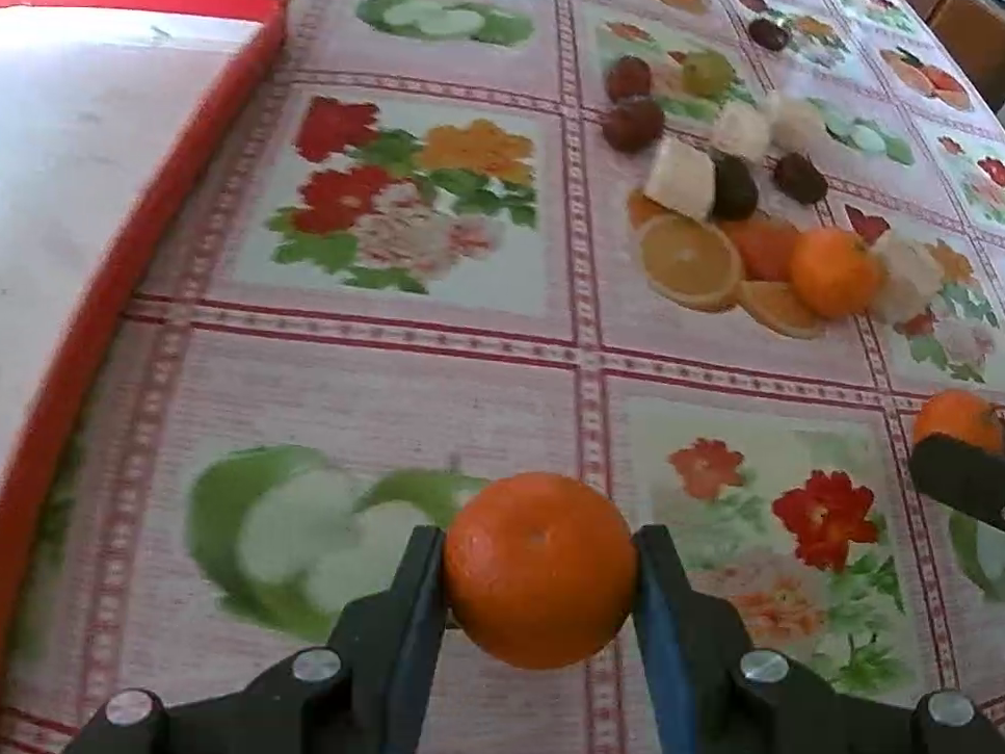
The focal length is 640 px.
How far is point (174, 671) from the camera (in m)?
0.117
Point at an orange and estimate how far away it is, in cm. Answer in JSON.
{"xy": [536, 561], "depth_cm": 10.2}
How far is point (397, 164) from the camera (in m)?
0.212
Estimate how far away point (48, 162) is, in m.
0.174
